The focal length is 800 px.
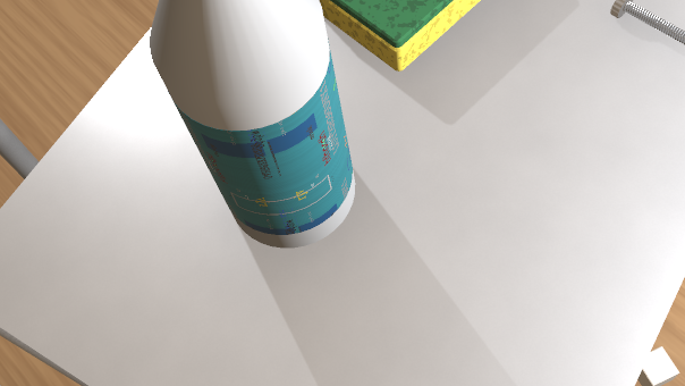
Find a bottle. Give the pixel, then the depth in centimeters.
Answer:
(253,81), 26.0 centimeters

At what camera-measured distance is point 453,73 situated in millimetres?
404

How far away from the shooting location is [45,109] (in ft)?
2.655

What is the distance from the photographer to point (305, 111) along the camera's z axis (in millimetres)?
284

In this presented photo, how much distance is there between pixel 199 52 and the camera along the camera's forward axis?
0.255 metres

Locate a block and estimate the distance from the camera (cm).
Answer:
(657, 370), 60.5 cm

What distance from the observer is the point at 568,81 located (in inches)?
15.55

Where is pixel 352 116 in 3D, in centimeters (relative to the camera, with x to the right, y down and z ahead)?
(0.5, -3.8, 39.9)

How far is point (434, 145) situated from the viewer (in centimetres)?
38.6

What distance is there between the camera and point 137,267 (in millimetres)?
373

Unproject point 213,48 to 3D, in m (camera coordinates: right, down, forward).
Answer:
(-0.040, -0.045, 0.252)

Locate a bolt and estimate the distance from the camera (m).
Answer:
(649, 18), 0.396 m

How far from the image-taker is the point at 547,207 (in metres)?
0.365
